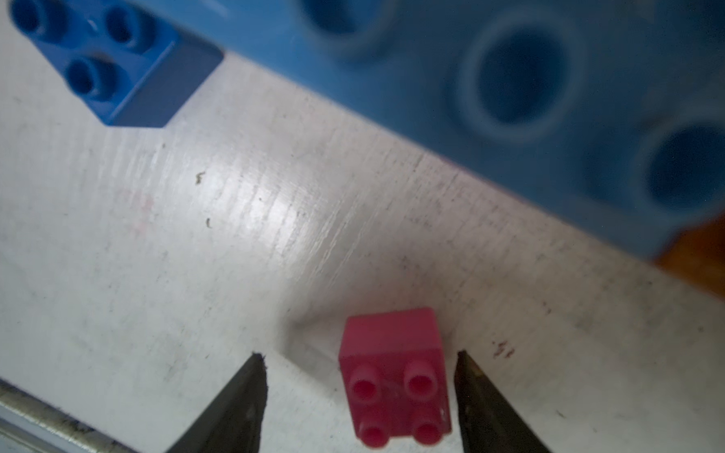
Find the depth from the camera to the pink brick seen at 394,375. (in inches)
3.3 inches or so.
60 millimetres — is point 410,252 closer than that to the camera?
No.
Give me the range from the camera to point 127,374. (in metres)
About 0.116 metres from the camera.
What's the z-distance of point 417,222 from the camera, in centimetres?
About 9.2 centimetres from the camera.
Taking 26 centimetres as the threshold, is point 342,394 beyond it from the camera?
No.
